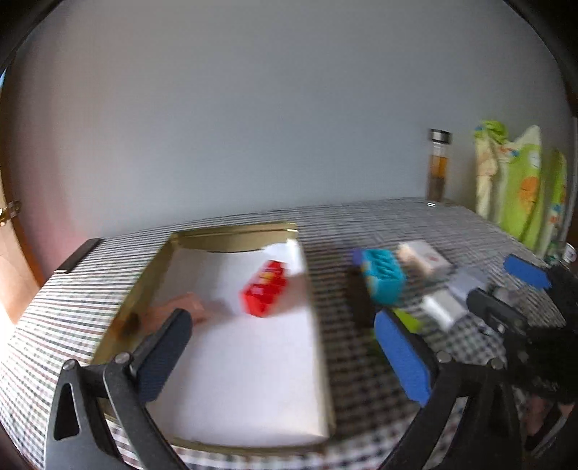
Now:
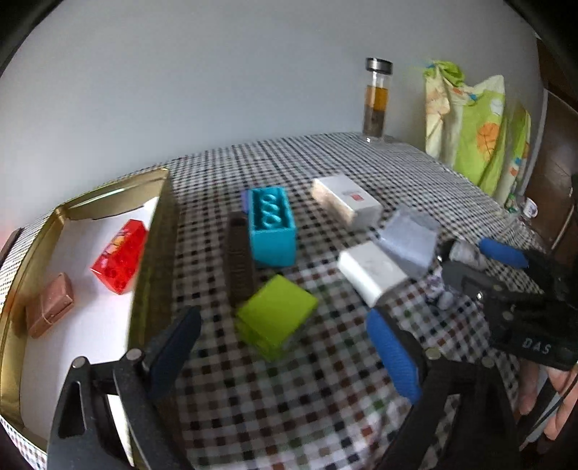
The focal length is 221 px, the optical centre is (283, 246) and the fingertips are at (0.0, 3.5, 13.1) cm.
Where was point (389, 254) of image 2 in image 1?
[456, 298]
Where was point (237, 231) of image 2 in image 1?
[355, 279]
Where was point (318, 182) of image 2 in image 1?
[404, 246]
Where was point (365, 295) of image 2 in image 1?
[440, 325]
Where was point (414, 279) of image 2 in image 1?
[469, 315]
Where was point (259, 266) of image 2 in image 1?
[374, 304]
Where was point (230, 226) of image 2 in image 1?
[350, 275]
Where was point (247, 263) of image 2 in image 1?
[366, 301]
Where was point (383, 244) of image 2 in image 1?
[452, 291]
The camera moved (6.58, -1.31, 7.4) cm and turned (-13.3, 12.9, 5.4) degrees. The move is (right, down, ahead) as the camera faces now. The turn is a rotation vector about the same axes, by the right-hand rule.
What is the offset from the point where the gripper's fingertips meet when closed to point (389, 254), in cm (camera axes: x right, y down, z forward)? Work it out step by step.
In image 1: (456, 298)
Lens distortion: too large to triangulate
Depth ≈ 16.5 cm
Right of the camera ≈ 8.7 cm
Down from the camera ≈ 0.7 cm
From the fingertips = (right, down, depth) - fingertips = (8.7, 0.7, 16.5) - (0.0, 3.5, 13.1) = (8.7, -2.8, 3.4) cm
Between the fingers? no
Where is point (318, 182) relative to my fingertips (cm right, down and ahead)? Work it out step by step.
In image 1: (404, 246)
Lens distortion: too large to triangulate
Depth ≈ 22.8 cm
Right of the camera ≈ 3.8 cm
Down from the camera ≈ -6.8 cm
From the fingertips = (right, down, depth) - fingertips = (3.8, -6.8, 22.8) - (0.0, 3.5, 13.1) = (3.8, -10.3, 9.7) cm
Between the fingers? no
